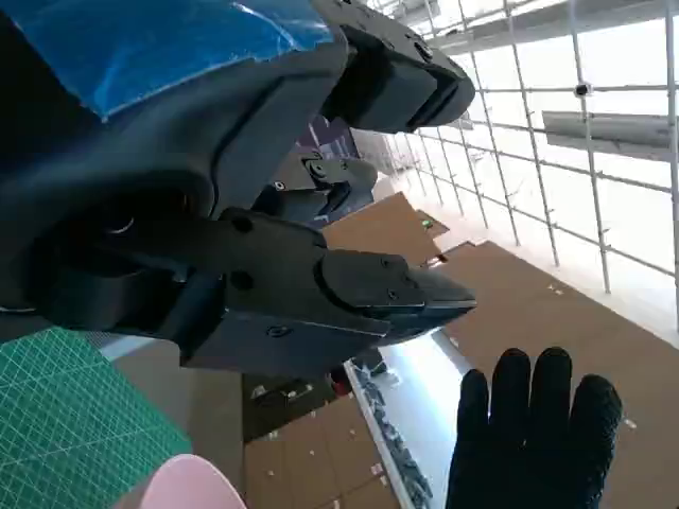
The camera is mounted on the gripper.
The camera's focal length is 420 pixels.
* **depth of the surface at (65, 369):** 37 cm
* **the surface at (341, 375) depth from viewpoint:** 274 cm
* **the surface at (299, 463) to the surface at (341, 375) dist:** 70 cm
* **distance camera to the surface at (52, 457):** 31 cm
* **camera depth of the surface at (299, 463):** 214 cm
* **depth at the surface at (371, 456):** 204 cm
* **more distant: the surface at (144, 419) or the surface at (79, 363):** the surface at (144, 419)
